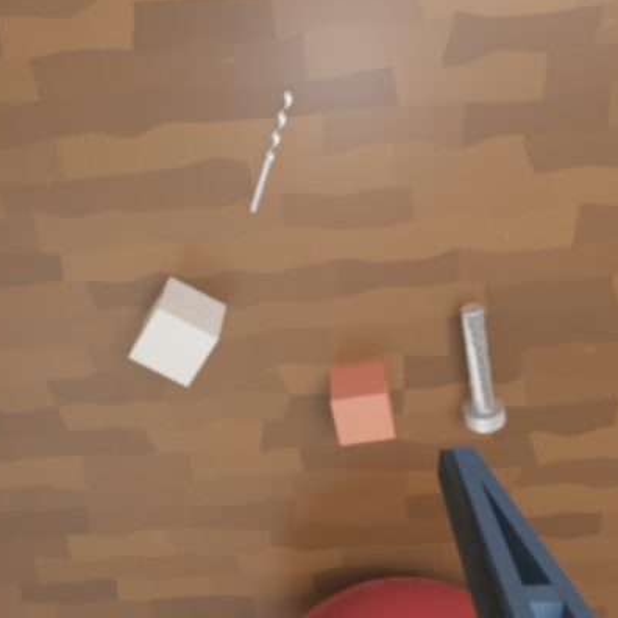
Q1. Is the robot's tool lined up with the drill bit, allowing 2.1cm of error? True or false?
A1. false

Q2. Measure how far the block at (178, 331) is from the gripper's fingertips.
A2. 29.2cm

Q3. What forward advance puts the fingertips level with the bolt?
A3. 26.5cm

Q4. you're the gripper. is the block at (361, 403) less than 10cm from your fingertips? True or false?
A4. false

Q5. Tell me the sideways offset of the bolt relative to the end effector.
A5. 12.4cm to the right

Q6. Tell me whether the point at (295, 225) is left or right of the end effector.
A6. right

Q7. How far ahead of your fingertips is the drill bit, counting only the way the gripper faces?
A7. 28.6cm

